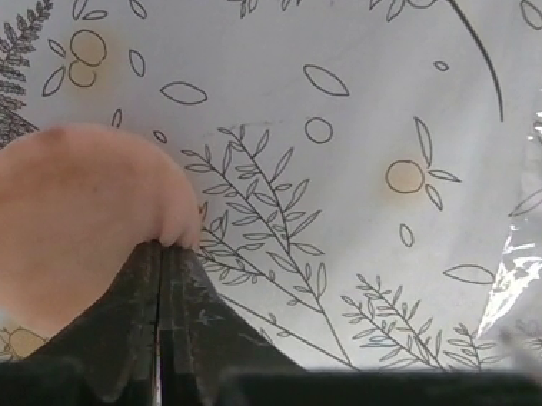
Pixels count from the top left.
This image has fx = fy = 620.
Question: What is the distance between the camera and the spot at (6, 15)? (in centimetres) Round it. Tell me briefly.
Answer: The camera sees the spot at (6, 15) at a depth of 13 centimetres.

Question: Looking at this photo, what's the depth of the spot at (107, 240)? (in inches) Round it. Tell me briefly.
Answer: The estimated depth of the spot at (107, 240) from the camera is 6 inches.

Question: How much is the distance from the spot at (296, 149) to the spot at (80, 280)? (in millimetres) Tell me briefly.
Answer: The straight-line distance between the spot at (296, 149) and the spot at (80, 280) is 61 millimetres.

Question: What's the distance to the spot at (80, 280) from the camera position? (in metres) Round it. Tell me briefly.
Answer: From the viewpoint of this photo, the spot at (80, 280) is 0.15 metres away.

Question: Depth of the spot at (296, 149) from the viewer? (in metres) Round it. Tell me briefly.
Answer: The estimated depth of the spot at (296, 149) from the camera is 0.14 metres.

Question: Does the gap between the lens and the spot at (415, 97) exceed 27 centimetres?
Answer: No.

